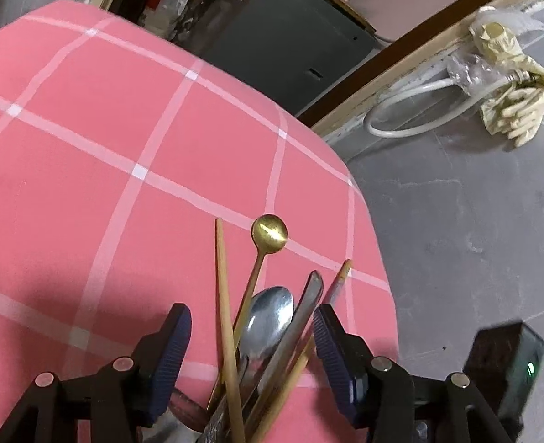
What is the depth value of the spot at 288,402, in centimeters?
15.5 cm
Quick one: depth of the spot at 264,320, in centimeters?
17.2 cm
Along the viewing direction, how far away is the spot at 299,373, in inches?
6.6 in
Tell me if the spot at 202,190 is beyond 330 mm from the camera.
no
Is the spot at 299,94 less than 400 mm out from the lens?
no
